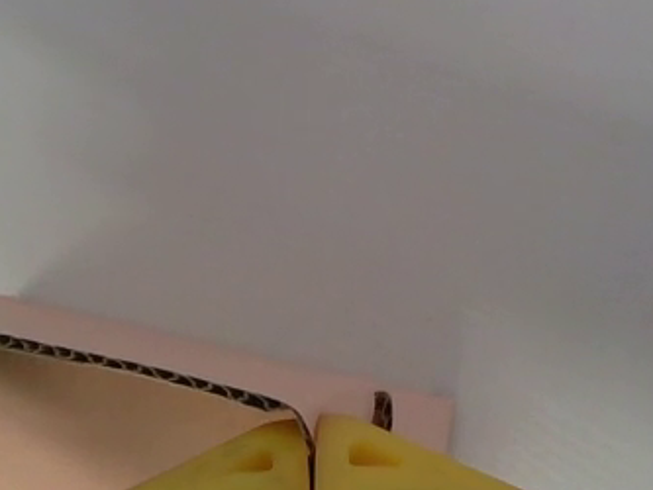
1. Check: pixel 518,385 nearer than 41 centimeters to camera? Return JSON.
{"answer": true}
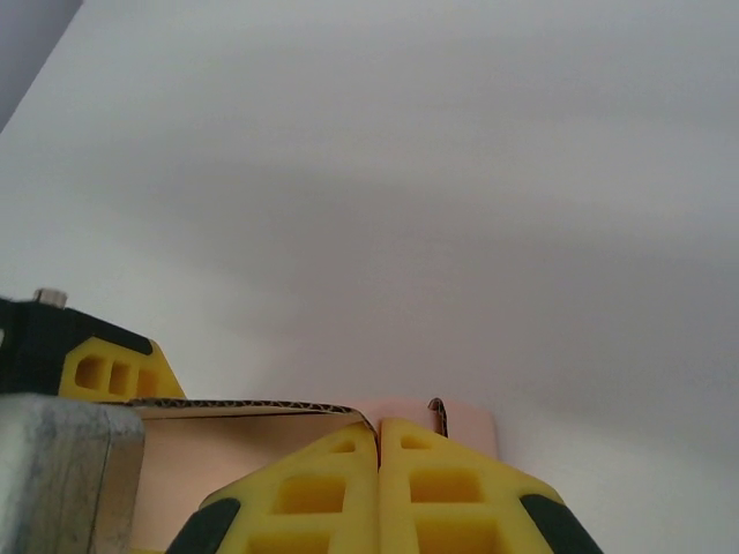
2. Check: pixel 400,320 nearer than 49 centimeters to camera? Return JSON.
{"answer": true}
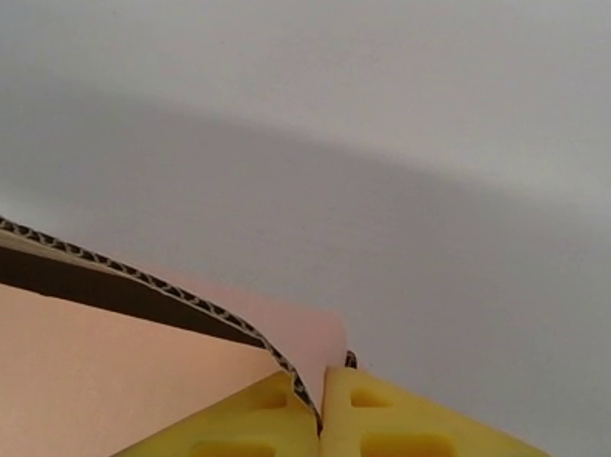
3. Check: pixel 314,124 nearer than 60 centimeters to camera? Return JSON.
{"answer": true}
